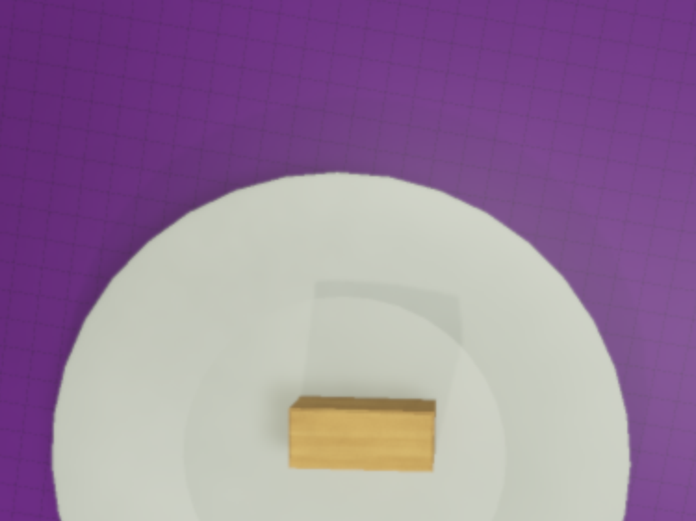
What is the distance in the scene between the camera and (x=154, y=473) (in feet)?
1.421

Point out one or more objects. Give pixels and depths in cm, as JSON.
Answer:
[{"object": "block", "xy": [362, 434], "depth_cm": 39.3}]

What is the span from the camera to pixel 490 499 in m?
0.419

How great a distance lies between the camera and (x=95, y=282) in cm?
44.1

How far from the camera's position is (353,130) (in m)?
0.424

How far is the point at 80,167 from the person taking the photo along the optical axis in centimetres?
44.0
